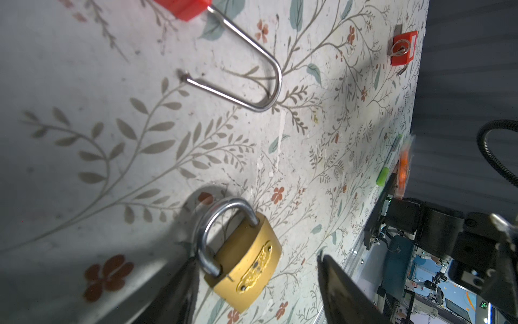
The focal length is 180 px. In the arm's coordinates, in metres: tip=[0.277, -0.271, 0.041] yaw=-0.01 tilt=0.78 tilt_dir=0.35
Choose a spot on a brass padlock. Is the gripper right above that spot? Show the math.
Brass padlock: at (240, 270)
Where the gripper would land: (240, 253)
Error right in the picture ≈ -0.003 m
Error up in the picture ≈ -0.007 m
Picture right, in the arm's axes = (cos(yaw), sin(yaw)) = (cos(-0.01), sin(-0.01)) = (1.000, -0.010)
Picture up, in the arm's axes = (-sin(yaw), cos(yaw)) = (0.010, 1.000)
Move = error right * picture right + error up * picture up = -0.003 * (1.000, -0.010) + (-0.007) * (0.010, 1.000) = (-0.003, -0.007) m
Goal = tip + move = (0.277, -0.271) + (-0.003, -0.007) = (0.274, -0.278) m
Distance to move = sqrt((-0.003)^2 + (-0.007)^2) = 0.008 m
Lined up (within 0.02 m)? 0.008 < 0.02, so yes
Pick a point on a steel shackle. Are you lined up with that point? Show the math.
Steel shackle: at (211, 267)
Where the gripper would land: (240, 253)
Error right in the picture ≈ -0.017 m
Error up in the picture ≈ 0.000 m
Picture right, in the arm's axes = (cos(yaw), sin(yaw)) = (cos(-0.01), sin(-0.01)) = (1.000, -0.010)
Picture up, in the arm's axes = (-sin(yaw), cos(yaw)) = (0.010, 1.000)
Move = error right * picture right + error up * picture up = -0.017 * (1.000, -0.010) + 0.000 * (0.010, 1.000) = (-0.017, 0.000) m
Goal = tip + move = (0.277, -0.271) + (-0.017, 0.000) = (0.260, -0.271) m
Distance to move = sqrt((-0.017)^2 + 0.000^2) = 0.017 m
Lined up (within 0.02 m)? 0.017 < 0.02, so yes
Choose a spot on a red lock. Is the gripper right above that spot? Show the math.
Red lock: at (405, 41)
Where the gripper would land: (240, 253)
Error right in the picture ≈ 0.290 m
Error up in the picture ≈ 0.172 m
Picture right, in the arm's axes = (cos(yaw), sin(yaw)) = (cos(-0.01), sin(-0.01)) = (1.000, -0.010)
Picture up, in the arm's axes = (-sin(yaw), cos(yaw)) = (0.010, 1.000)
Move = error right * picture right + error up * picture up = 0.290 * (1.000, -0.010) + 0.172 * (0.010, 1.000) = (0.292, 0.169) m
Goal = tip + move = (0.277, -0.271) + (0.292, 0.169) = (0.569, -0.102) m
Distance to move = sqrt(0.292^2 + 0.169^2) = 0.337 m
Lined up (within 0.02 m)? 0.337 >= 0.02, so no
